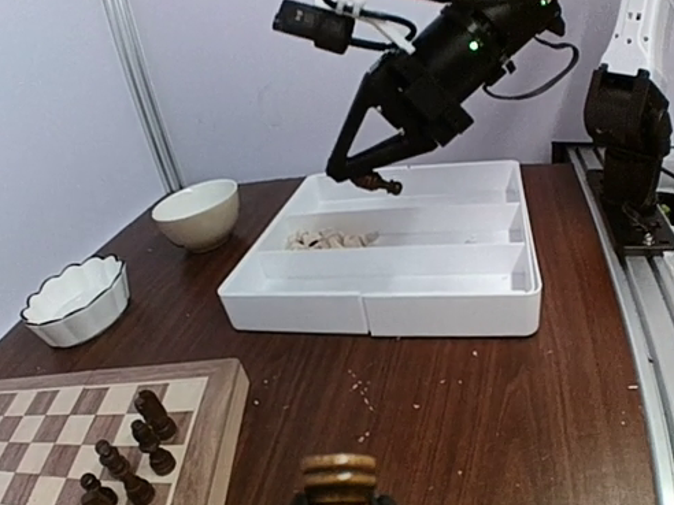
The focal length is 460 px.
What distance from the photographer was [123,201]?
2.546ft

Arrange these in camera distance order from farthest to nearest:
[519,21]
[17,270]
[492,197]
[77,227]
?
[77,227], [17,270], [492,197], [519,21]

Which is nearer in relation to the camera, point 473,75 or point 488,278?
point 473,75

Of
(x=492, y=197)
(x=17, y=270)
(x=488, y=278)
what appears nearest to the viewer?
(x=488, y=278)

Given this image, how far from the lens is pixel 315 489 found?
85mm

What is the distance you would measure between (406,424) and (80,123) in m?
0.70

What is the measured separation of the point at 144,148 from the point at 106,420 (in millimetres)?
650

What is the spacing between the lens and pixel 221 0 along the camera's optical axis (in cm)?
68.1

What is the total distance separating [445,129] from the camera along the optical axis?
28.1 cm

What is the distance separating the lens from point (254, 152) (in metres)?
0.82

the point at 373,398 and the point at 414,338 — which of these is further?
the point at 414,338

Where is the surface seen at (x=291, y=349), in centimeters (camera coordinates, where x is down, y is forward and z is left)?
(8.1, 37.6, 3.8)

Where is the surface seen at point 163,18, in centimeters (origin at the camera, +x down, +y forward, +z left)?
(-42.7, 72.6, 31.3)

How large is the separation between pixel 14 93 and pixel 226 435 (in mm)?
610

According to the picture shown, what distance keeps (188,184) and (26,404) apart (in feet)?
2.08

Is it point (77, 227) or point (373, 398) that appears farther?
point (77, 227)

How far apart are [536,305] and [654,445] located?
132mm

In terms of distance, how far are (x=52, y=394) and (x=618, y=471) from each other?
43.2 centimetres

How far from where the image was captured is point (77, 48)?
658mm

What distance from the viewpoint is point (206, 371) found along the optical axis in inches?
13.14

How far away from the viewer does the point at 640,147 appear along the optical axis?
0.37 metres

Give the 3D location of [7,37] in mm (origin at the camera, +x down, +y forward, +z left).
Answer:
(-333, 527, 497)

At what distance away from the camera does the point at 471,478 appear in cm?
23.8
